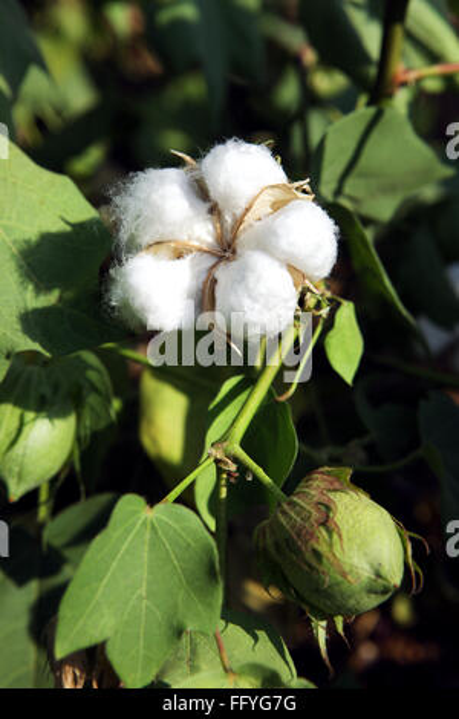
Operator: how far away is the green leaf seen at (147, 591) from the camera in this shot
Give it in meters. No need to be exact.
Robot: 0.36 m
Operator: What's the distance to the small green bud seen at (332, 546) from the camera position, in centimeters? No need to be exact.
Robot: 35 cm
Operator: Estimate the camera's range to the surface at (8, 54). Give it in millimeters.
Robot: 488 mm
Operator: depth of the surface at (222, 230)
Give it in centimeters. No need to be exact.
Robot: 38 cm
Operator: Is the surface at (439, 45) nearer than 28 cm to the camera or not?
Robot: No
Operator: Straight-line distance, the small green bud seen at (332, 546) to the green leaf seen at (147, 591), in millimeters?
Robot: 61 mm
